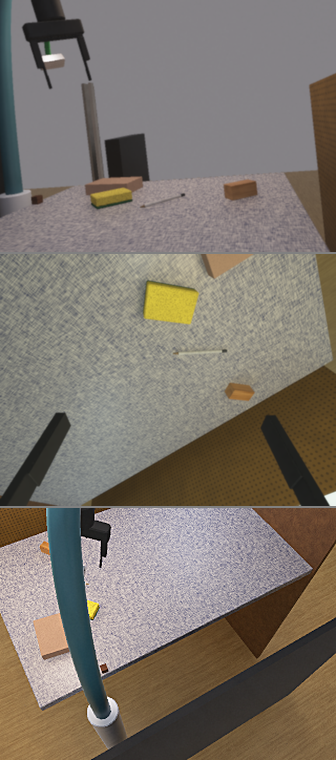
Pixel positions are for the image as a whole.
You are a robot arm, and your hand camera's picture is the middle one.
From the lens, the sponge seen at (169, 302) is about 32.1cm away.
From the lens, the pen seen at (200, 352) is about 41.9cm away.
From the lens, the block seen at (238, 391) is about 48.6cm away.
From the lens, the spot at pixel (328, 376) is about 58.7cm away.
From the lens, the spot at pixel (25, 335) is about 34.0cm away.
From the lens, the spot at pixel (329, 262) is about 115.6cm away.
